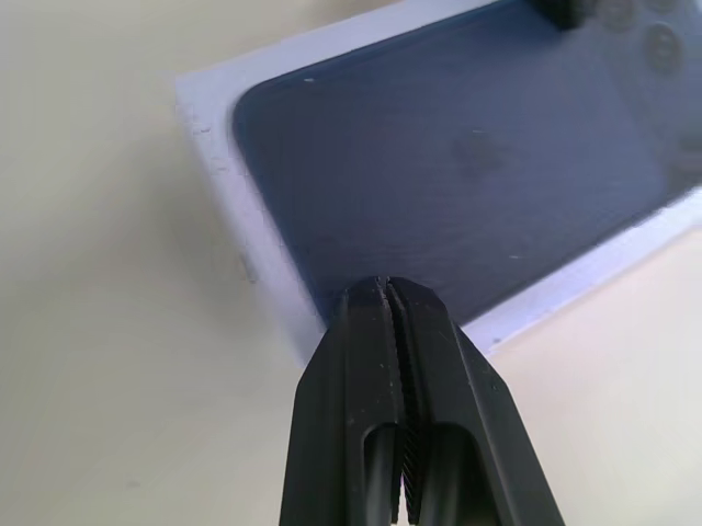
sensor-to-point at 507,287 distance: 10.8 cm
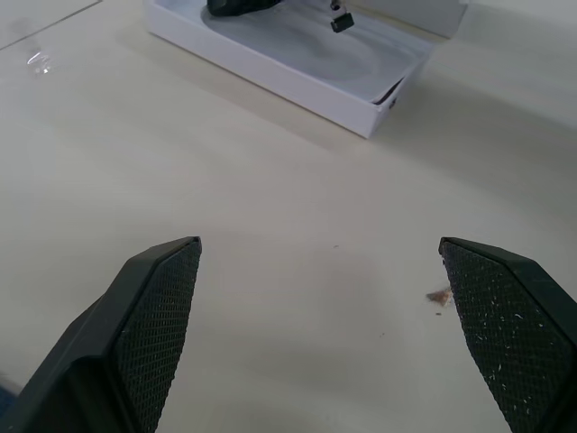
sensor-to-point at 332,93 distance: 20.6 cm
